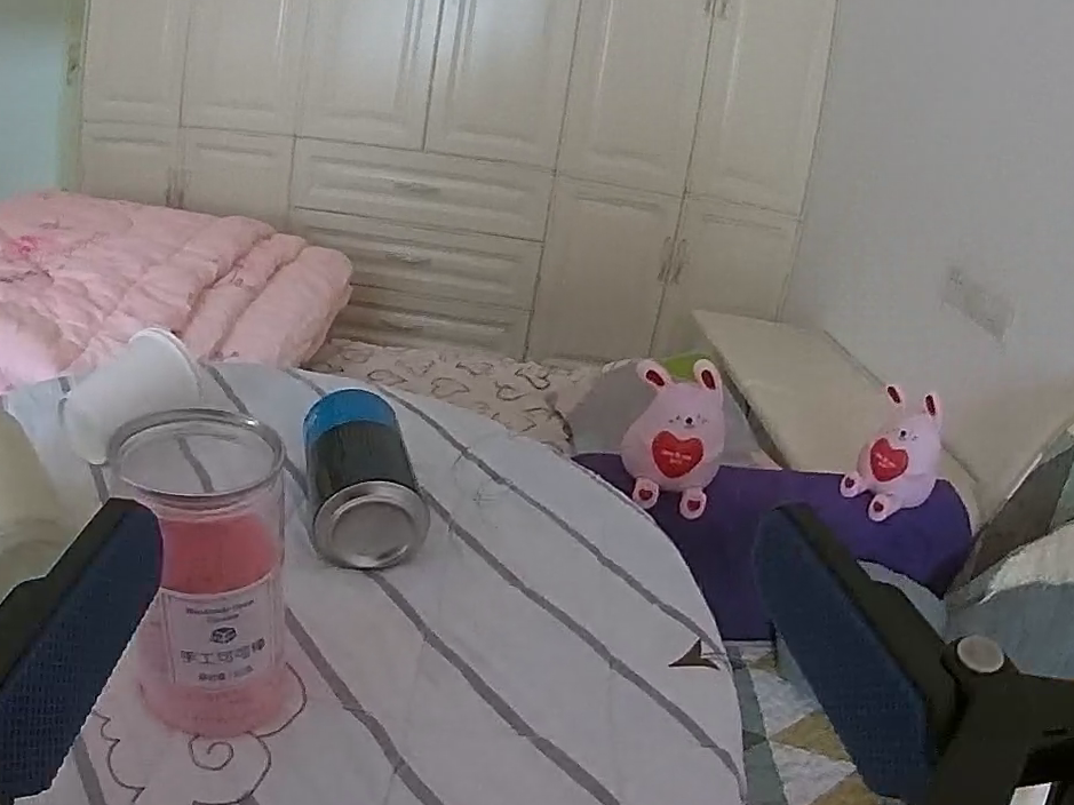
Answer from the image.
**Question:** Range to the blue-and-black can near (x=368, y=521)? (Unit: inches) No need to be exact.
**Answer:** 14 inches

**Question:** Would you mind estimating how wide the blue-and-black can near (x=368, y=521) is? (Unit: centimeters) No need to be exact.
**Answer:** 6 centimeters

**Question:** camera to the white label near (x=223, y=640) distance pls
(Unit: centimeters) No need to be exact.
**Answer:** 24 centimeters

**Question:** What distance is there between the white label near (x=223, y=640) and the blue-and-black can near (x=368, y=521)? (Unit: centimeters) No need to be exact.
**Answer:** 14 centimeters

